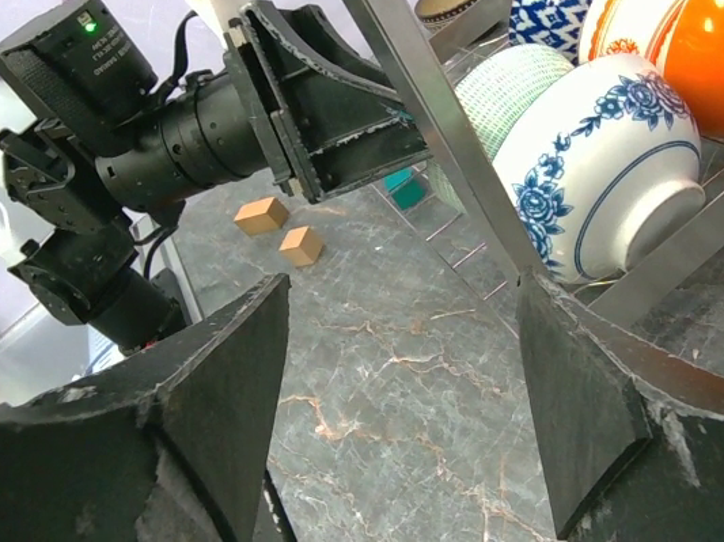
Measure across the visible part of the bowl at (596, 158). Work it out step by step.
Actual size ≈ 8.0 cm
Edges: (541, 95), (661, 239)
Apparent size = √((661 − 541)² + (239 − 95)²) = 187 px
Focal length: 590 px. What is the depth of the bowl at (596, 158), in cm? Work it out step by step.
Distance from the camera = focal length × actual size / apparent size = 590 × 8.0 / 187 = 25.2 cm
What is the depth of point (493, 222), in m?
0.183
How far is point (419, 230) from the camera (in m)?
0.485
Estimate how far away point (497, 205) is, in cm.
18.1
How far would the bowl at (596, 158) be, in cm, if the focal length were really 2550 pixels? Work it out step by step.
Distance from the camera = focal length × actual size / apparent size = 2550 × 8.0 / 187 = 109.1 cm
